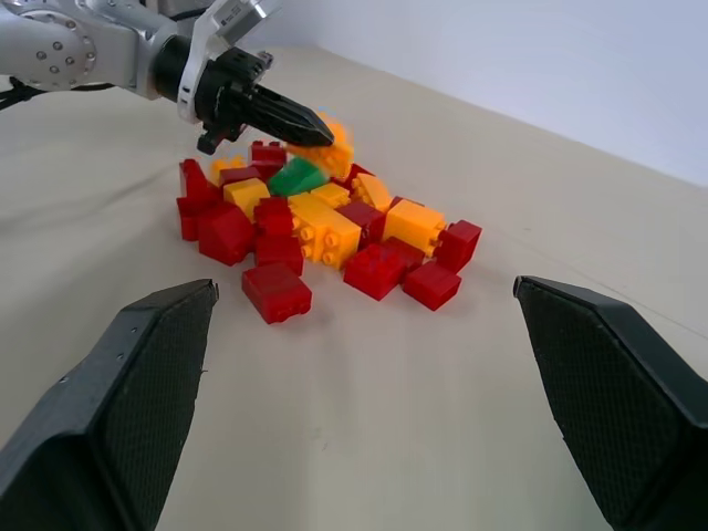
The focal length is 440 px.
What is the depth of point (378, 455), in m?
0.209
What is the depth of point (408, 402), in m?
0.237
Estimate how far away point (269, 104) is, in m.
0.319
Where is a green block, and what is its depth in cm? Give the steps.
Position in the image: (301, 176)
Edges: (269, 187), (317, 168)
Span in pixels = sqrt((317 - 269)^2 + (187 - 168)^2) = 52 px
Real span ≈ 4.2 cm
Depth = focal length * real span / span in pixels = 440 * 4.2 / 52 = 35.5 cm
